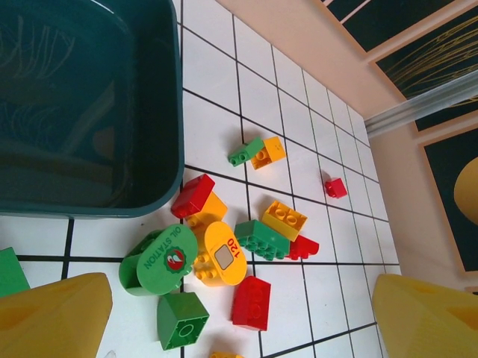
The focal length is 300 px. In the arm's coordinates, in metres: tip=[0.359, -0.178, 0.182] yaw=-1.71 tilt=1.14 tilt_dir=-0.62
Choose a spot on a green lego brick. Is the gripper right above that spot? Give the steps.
Green lego brick: at (183, 316)
Going straight down, the gripper lands at: (64, 310)
Gap right in the picture: about 0.079 m
Gap up in the picture: about -0.001 m
Picture right, in the arm's axes = (cos(yaw), sin(yaw)) = (cos(-1.71), sin(-1.71)) = (-0.139, -0.990)
Picture up, in the arm's axes = (-sin(yaw), cos(yaw)) = (0.990, -0.139)
Move = gap right * picture right + gap up * picture up = 0.079 * (-0.139, -0.990) + (-0.001) * (0.990, -0.139) = (-0.012, -0.078) m
Goal = tip + move = (0.359, -0.178) + (-0.012, -0.078) = (0.347, -0.256) m
Length of the move = sqrt((-0.012)^2 + (-0.078)^2) = 0.079 m
Lined up (within 0.02 m)? 0.079 >= 0.02, so no
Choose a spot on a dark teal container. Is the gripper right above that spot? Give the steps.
Dark teal container: at (92, 145)
Going straight down, the gripper lands at: (64, 310)
Gap right in the picture: about -0.012 m, after correcting for the viewing angle (in raw pixels, the point is right of the landing spot)
Gap up in the picture: about 0.129 m
Picture right, in the arm's axes = (cos(yaw), sin(yaw)) = (cos(-1.71), sin(-1.71)) = (-0.139, -0.990)
Picture up, in the arm's axes = (-sin(yaw), cos(yaw)) = (0.990, -0.139)
Move = gap right * picture right + gap up * picture up = -0.012 * (-0.139, -0.990) + 0.129 * (0.990, -0.139) = (0.129, -0.006) m
Goal = tip + move = (0.359, -0.178) + (0.129, -0.006) = (0.488, -0.184) m
Length of the move = sqrt(0.129^2 + (-0.006)^2) = 0.129 m
Lined up (within 0.02 m)? 0.129 >= 0.02, so no
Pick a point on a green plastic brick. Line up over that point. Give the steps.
Green plastic brick: at (256, 236)
Going straight down, the gripper lands at: (64, 310)
Gap right in the picture: about 0.162 m
Gap up in the picture: about 0.080 m
Picture right, in the arm's axes = (cos(yaw), sin(yaw)) = (cos(-1.71), sin(-1.71)) = (-0.139, -0.990)
Picture up, in the arm's axes = (-sin(yaw), cos(yaw)) = (0.990, -0.139)
Move = gap right * picture right + gap up * picture up = 0.162 * (-0.139, -0.990) + 0.080 * (0.990, -0.139) = (0.057, -0.171) m
Goal = tip + move = (0.359, -0.178) + (0.057, -0.171) = (0.416, -0.349) m
Length of the move = sqrt(0.057^2 + (-0.171)^2) = 0.180 m
Already lined up (within 0.02 m)? 0.180 >= 0.02, so no
